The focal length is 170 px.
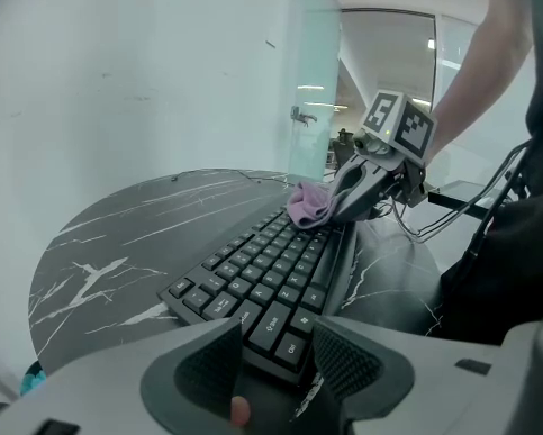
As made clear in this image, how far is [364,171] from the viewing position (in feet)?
0.73

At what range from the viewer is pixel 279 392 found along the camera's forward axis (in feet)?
0.24

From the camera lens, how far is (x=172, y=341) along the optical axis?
0.06 meters

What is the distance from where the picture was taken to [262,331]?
0.322ft

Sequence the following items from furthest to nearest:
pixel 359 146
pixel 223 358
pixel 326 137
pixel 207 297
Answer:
1. pixel 326 137
2. pixel 359 146
3. pixel 207 297
4. pixel 223 358

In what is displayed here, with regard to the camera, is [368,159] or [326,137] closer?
[368,159]

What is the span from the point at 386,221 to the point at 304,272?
0.30 m

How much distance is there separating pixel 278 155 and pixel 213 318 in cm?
112.8

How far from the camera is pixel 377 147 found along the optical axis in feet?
0.65

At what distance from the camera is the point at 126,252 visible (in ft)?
0.61

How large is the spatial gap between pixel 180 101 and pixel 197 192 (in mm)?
410

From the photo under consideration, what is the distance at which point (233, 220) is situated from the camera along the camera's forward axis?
0.943 feet

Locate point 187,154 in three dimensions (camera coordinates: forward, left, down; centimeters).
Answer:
(62.8, 33.2, -25.4)

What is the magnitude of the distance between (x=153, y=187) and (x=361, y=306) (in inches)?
22.83

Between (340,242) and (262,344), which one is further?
(340,242)

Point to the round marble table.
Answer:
(112, 245)

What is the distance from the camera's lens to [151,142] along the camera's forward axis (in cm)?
50.1

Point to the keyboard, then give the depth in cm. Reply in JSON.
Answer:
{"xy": [270, 262], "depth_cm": 16.2}

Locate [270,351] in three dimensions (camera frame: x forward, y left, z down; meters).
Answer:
(0.086, 0.001, 0.083)
